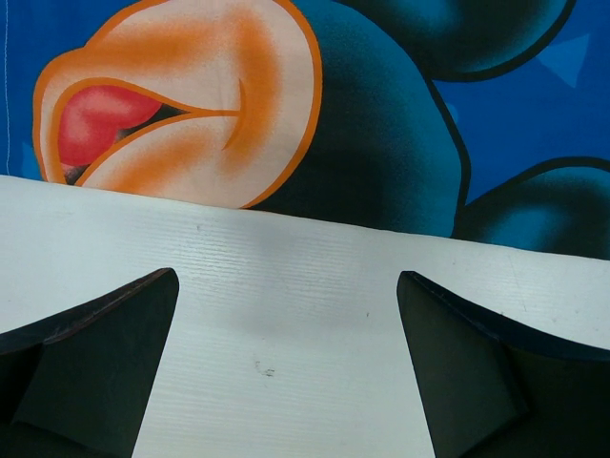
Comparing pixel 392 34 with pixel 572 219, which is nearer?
pixel 392 34

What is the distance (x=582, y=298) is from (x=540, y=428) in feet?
0.880

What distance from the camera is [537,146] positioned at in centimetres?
23.9

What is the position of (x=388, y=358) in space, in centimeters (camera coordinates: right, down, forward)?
(6.6, 9.2, 27.9)

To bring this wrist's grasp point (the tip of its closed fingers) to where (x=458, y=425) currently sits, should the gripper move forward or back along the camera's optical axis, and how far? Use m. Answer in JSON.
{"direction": "back", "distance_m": 0.056}

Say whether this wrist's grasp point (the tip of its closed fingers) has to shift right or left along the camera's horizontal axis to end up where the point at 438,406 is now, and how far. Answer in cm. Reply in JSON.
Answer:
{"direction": "right", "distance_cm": 4.5}

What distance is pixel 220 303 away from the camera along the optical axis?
0.263 meters

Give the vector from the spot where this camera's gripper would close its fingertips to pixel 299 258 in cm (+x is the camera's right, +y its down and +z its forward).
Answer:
(0.5, -0.1, 10.8)

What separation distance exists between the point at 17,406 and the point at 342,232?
0.207 meters

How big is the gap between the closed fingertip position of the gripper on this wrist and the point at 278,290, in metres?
0.116

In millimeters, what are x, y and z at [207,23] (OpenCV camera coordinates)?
(-55, -123, 215)

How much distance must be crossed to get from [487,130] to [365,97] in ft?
0.268

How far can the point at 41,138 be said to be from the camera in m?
0.231

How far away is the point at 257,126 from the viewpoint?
9.07 inches

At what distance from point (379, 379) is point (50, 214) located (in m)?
0.261

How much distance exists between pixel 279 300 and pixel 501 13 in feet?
0.749

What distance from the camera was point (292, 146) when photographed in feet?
0.769

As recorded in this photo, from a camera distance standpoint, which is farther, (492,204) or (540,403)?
(492,204)

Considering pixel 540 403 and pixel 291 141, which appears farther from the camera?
pixel 291 141

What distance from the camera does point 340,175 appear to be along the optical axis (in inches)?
9.48

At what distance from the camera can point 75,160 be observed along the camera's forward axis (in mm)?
235

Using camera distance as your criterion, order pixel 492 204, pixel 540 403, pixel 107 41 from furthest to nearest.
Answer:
1. pixel 492 204
2. pixel 107 41
3. pixel 540 403

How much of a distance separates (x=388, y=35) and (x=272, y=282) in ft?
0.567

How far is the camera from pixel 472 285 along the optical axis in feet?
0.878

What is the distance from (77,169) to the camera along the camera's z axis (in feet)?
0.776

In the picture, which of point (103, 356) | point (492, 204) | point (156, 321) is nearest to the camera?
point (103, 356)

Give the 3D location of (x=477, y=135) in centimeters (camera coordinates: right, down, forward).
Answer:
(11.2, -6.4, 23.5)
